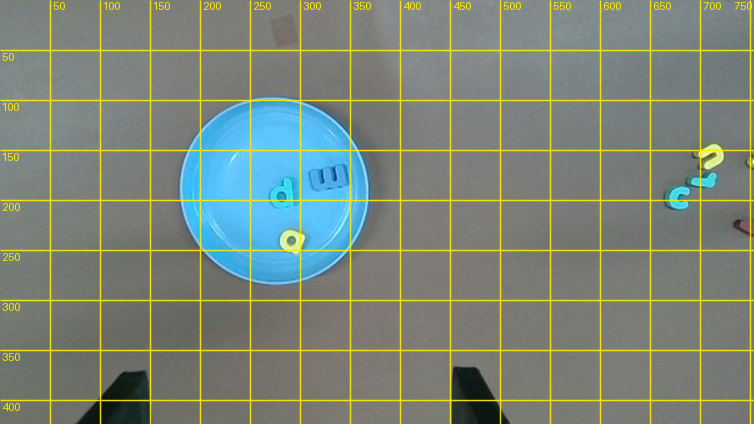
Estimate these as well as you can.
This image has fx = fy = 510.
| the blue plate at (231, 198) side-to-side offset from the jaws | 0.103 m left |
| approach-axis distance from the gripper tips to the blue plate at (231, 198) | 0.393 m |
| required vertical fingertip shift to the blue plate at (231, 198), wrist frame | 0.013 m up |
